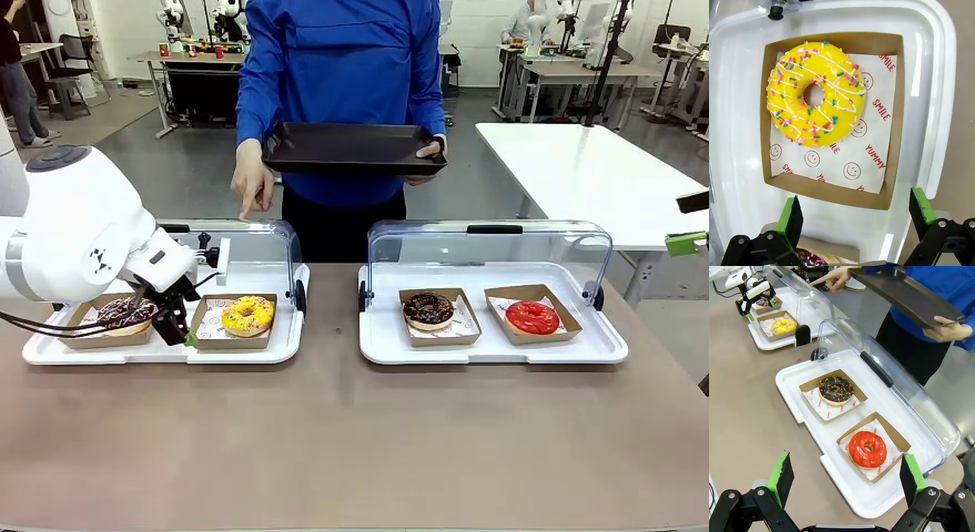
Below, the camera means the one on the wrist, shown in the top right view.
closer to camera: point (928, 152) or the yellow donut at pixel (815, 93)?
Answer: Closer: point (928, 152)
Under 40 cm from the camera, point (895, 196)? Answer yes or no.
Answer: yes
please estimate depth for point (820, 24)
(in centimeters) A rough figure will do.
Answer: The camera is 18 cm from point (820, 24).
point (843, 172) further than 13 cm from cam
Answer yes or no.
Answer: yes
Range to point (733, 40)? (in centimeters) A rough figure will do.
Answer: 23 cm from the camera.
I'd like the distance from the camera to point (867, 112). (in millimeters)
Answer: The camera is 183 mm from point (867, 112).
